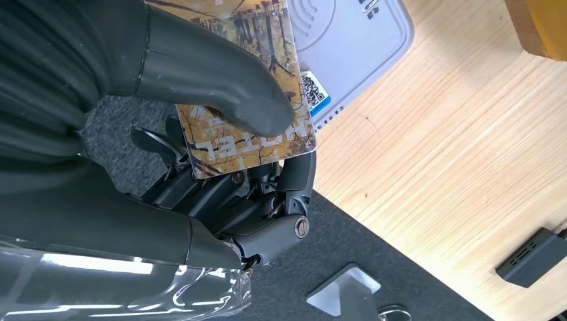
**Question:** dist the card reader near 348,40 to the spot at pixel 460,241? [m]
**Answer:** About 0.243 metres.

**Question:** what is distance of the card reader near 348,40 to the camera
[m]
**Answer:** About 0.136 metres.

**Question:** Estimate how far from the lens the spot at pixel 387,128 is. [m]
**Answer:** About 0.199 metres.

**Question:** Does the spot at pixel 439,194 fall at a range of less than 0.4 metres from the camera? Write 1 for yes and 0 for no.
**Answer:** 1

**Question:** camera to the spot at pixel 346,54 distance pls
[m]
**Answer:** About 0.139 metres.

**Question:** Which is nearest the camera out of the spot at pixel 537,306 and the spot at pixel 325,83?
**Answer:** The spot at pixel 325,83.

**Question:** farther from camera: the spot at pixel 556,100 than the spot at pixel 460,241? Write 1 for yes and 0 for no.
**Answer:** 0

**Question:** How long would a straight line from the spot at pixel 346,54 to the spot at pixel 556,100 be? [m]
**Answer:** About 0.192 metres.

